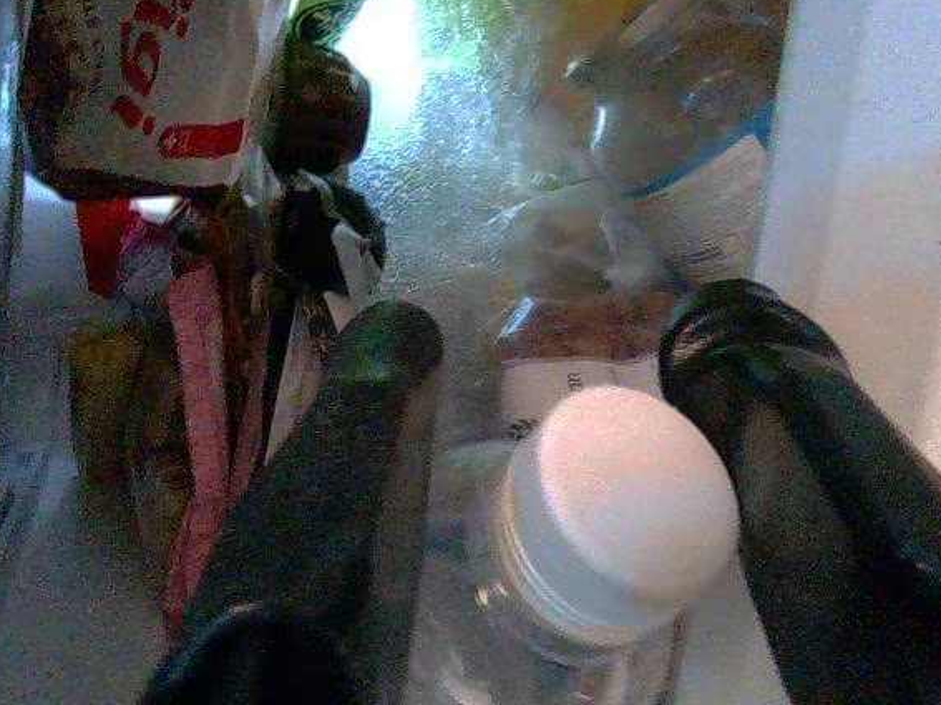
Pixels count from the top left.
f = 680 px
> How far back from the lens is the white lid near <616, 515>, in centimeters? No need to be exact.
About 7 cm.
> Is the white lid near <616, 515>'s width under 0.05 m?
Yes.
